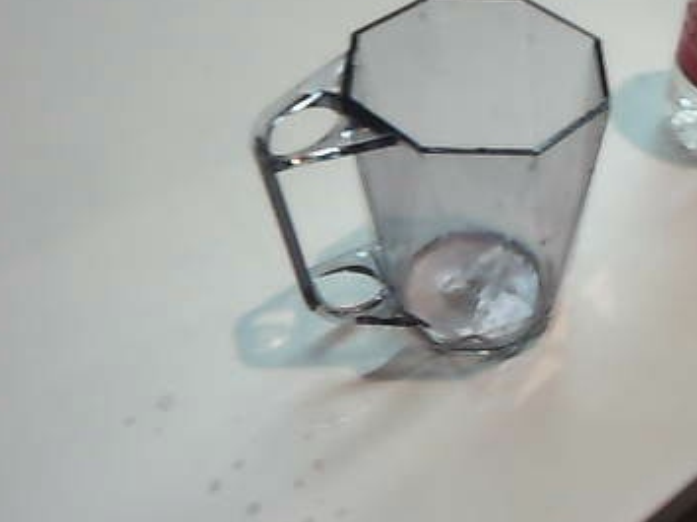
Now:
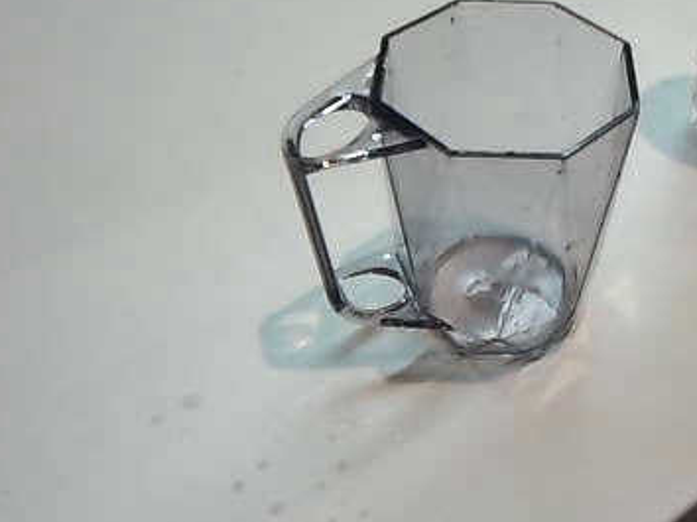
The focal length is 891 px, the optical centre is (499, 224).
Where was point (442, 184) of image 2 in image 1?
[414, 181]
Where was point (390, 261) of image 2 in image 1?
[365, 258]
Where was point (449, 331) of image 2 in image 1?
[426, 329]
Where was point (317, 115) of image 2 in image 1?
[287, 112]
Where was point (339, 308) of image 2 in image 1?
[314, 306]
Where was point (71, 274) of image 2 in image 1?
[43, 276]
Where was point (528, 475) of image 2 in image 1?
[505, 470]
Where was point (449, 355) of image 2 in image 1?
[426, 352]
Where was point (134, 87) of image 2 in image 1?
[105, 87]
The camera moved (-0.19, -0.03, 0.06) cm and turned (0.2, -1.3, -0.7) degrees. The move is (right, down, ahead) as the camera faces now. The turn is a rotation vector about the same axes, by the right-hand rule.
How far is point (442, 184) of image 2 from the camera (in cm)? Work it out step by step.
In image 1: (414, 181)
Lens distortion: small
With the camera's turn undone = (414, 181) rotated by (-0.2, 1.3, 0.7) degrees = (435, 183)
Disparity in x = 435 - 442 = -7 px, too small to triangulate
Depth: about 25.2 cm
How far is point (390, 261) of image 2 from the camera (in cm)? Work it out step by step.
In image 1: (365, 258)
Lens distortion: small
With the camera's turn undone = (365, 258) rotated by (-0.2, 1.3, 0.7) degrees = (385, 259)
Disparity in x = 385 - 390 = -5 px, too small to triangulate
Depth: about 34.1 cm
